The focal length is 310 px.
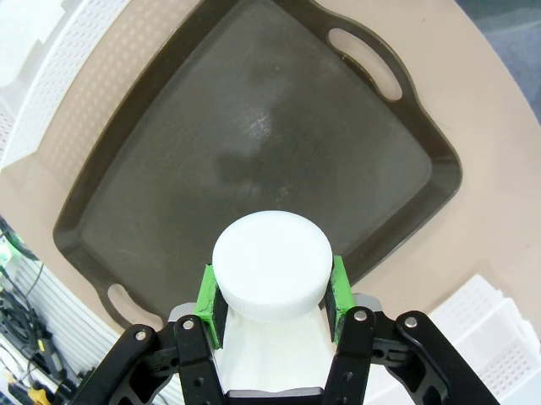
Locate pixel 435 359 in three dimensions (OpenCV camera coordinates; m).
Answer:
(0.049, 0.045, 0.075)

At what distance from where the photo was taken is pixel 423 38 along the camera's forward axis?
0.770ft

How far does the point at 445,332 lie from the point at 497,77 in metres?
0.282

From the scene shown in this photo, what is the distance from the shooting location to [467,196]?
0.282 metres

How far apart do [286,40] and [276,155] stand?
0.107 meters

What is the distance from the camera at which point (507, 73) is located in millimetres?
232

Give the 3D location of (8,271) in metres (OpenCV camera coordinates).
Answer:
(-0.673, 0.158, 0.566)

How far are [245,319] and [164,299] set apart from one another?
26.3 cm

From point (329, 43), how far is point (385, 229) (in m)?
0.185

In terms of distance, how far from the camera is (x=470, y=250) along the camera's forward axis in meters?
0.302

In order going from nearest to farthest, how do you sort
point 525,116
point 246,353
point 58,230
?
point 246,353, point 525,116, point 58,230

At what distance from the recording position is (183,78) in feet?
0.866

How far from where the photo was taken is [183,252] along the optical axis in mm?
327

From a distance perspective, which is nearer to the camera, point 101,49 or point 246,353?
point 246,353

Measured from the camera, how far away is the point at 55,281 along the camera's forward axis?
1.828 ft

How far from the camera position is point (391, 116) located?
261 millimetres

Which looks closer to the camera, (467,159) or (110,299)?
(467,159)

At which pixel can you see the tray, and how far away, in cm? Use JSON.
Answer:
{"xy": [254, 126], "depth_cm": 27.5}
